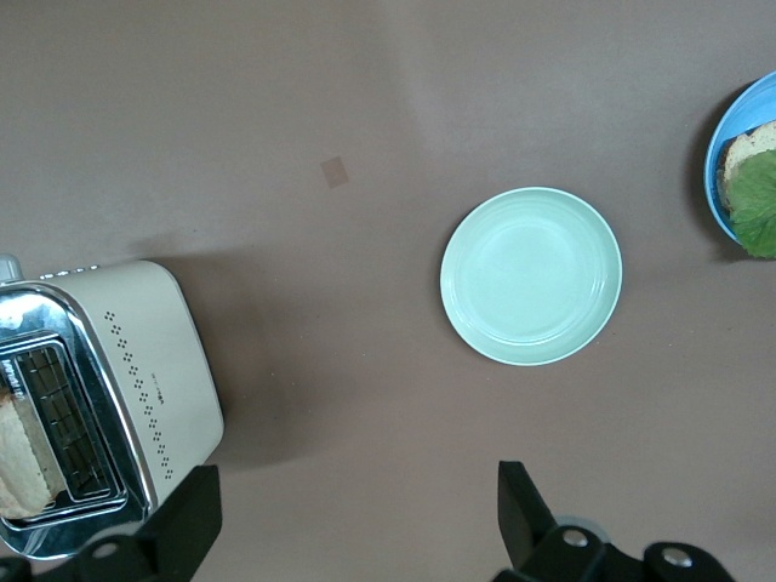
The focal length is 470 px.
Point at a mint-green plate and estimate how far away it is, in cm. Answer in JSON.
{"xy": [532, 274], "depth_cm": 53.0}
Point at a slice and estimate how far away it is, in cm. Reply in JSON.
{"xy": [18, 455], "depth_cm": 39.0}
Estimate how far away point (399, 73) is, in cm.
50.1
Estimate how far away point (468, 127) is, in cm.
50.9
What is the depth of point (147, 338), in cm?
44.9
